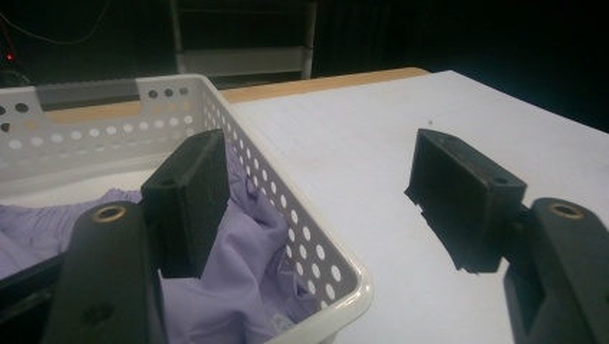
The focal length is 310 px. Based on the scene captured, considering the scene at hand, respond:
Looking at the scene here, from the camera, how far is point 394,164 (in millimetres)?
377

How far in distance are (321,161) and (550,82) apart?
711 millimetres

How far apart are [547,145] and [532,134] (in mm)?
36

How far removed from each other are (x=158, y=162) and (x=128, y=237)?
294 millimetres

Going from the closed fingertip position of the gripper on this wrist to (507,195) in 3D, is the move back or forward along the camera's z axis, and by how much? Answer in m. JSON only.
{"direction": "back", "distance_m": 0.034}

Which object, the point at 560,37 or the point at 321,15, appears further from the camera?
the point at 321,15

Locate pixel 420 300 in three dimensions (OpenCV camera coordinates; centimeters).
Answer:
(8.4, 9.4, 22.6)

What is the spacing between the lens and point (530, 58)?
31.00 inches

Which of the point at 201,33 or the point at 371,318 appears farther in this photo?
the point at 201,33

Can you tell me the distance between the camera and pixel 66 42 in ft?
4.259

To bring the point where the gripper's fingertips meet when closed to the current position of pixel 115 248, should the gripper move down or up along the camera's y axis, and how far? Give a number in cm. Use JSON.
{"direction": "down", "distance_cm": 2.0}

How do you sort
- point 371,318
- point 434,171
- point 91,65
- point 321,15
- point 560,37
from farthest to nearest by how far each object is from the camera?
point 321,15, point 91,65, point 560,37, point 371,318, point 434,171

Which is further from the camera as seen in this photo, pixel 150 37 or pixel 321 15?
pixel 321 15

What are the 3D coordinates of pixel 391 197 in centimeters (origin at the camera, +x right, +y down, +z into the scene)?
(9.0, 2.6, 32.4)

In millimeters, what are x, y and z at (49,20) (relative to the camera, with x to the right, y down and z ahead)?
(-1025, -610, 1243)

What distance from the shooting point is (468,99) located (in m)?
0.594

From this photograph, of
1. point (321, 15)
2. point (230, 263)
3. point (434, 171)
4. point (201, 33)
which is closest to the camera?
point (434, 171)

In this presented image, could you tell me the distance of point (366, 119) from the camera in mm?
472

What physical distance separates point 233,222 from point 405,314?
0.442 ft

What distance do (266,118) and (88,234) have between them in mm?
388

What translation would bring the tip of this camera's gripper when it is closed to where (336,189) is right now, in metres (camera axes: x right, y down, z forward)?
(0.028, 0.023, 0.215)

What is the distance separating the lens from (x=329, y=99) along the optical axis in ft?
1.705

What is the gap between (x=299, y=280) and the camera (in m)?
0.199

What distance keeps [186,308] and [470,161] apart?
0.505 ft

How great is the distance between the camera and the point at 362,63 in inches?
67.97

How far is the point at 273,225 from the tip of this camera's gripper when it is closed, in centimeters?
10.4

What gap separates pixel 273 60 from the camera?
184.2 cm
